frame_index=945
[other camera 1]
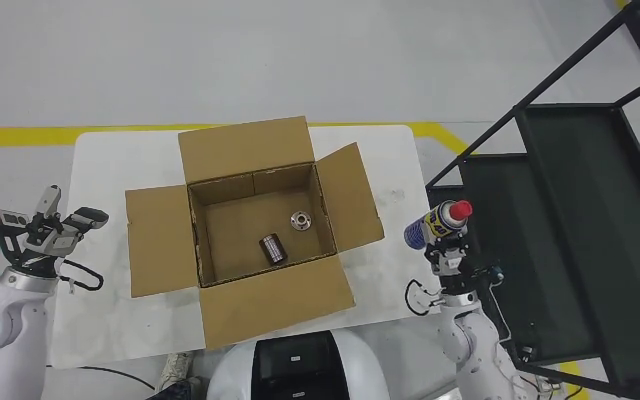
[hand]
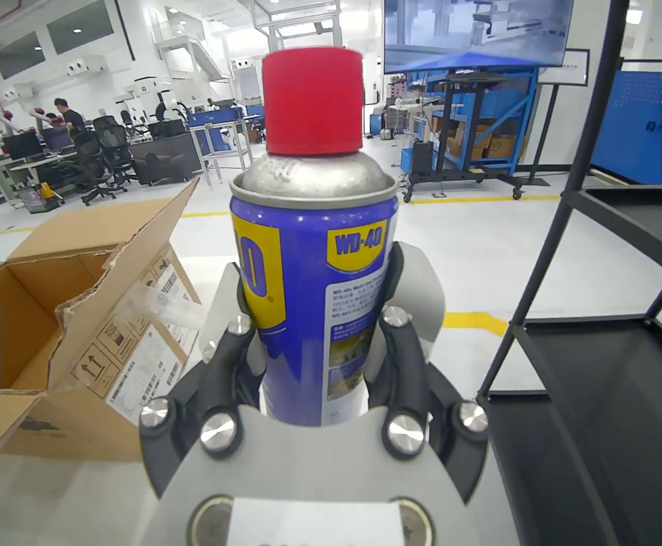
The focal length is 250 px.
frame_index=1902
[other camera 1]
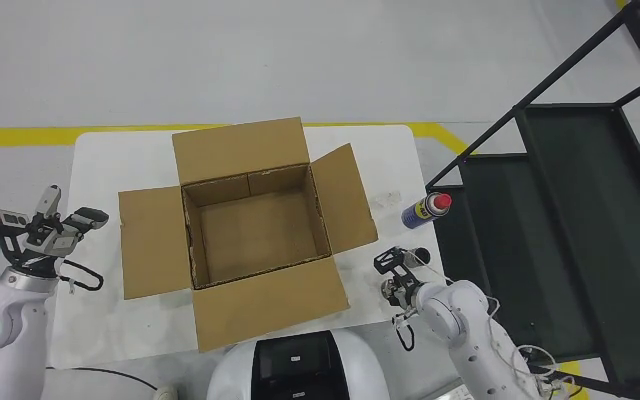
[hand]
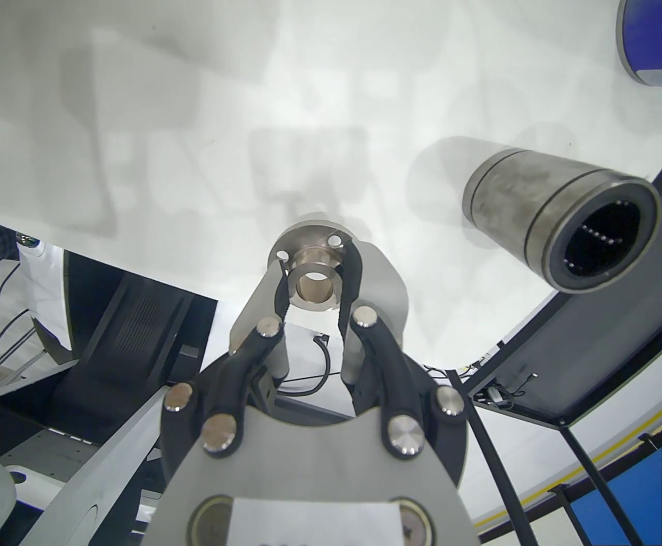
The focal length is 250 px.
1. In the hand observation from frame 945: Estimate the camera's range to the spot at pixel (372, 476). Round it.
About 0.05 m.
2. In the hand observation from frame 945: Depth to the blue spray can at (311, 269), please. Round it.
About 0.08 m.
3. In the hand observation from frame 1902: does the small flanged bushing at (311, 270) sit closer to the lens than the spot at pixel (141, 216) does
Yes.
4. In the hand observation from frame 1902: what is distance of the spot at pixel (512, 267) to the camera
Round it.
About 0.17 m.
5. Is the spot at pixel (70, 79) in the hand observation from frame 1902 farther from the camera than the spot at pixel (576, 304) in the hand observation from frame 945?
No.
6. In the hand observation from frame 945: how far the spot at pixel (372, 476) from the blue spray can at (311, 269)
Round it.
About 0.05 m.
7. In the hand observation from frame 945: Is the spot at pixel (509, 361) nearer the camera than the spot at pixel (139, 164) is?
Yes.
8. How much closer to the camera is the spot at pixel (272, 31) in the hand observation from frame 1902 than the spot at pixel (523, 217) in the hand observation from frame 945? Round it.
1.78 m.
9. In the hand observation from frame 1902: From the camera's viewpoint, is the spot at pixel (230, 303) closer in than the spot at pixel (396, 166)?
No.
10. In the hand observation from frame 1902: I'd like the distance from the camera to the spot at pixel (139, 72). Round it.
About 0.12 m.
